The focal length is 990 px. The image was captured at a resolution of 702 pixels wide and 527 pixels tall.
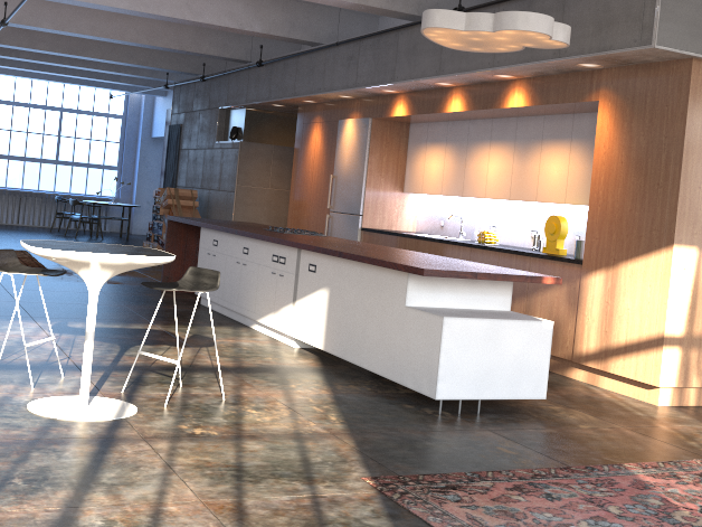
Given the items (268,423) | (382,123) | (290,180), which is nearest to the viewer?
(268,423)

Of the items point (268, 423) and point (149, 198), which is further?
point (149, 198)

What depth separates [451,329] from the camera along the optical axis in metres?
6.58

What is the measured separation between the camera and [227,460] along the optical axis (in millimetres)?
5055

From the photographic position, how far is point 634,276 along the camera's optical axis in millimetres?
7949

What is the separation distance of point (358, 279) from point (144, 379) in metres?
1.83

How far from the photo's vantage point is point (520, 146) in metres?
10.5

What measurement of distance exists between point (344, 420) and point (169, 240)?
685cm

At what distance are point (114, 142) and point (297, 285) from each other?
17796 mm

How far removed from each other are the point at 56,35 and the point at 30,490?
14.5m

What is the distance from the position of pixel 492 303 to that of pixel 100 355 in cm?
302

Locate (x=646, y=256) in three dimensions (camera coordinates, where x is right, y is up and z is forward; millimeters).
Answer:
(2359, 54, 7832)

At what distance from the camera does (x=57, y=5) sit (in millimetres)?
14683

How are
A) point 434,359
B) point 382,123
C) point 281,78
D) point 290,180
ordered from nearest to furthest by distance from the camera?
point 434,359
point 382,123
point 281,78
point 290,180

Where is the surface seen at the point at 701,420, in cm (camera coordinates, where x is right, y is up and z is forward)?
(259, -116, 730)

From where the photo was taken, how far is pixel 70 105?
81.6 feet

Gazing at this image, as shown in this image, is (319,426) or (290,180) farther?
(290,180)

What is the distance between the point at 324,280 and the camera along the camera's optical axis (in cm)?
832

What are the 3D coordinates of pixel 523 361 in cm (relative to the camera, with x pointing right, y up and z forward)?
(120, -68, 685)

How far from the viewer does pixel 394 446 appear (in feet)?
18.5

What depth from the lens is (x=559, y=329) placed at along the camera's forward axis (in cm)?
882

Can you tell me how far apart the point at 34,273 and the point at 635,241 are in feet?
15.1

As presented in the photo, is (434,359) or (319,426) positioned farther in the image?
(434,359)
